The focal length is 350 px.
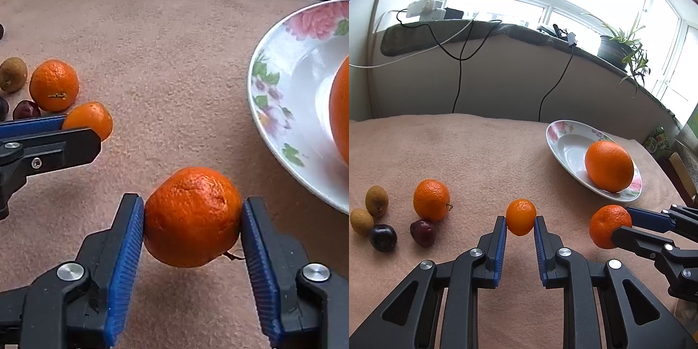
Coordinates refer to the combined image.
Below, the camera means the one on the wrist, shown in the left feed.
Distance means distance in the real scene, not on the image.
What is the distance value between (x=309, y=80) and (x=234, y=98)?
4.9cm

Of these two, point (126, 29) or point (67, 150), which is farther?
point (126, 29)

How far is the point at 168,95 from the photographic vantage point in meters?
0.23

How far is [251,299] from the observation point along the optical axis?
0.481 feet

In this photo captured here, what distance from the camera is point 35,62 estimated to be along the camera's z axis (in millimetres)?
296

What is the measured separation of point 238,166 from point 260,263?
105mm

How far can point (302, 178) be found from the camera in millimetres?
142

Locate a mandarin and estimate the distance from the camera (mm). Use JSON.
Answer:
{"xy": [193, 224], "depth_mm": 116}

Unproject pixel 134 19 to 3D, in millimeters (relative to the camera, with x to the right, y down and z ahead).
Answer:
(-38, -139, 297)

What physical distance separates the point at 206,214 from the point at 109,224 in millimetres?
82

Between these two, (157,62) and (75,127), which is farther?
(157,62)

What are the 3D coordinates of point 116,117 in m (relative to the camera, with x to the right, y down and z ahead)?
(-0.039, -0.037, 0.231)

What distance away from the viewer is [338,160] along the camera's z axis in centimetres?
16.6

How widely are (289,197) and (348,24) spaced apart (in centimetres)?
13.4

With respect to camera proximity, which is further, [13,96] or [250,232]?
[13,96]

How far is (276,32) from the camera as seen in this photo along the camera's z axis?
20.1 cm

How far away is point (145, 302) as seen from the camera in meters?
0.15

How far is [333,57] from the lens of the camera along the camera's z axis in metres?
0.21

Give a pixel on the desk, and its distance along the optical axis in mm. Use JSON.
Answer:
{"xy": [186, 29], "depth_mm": 275}
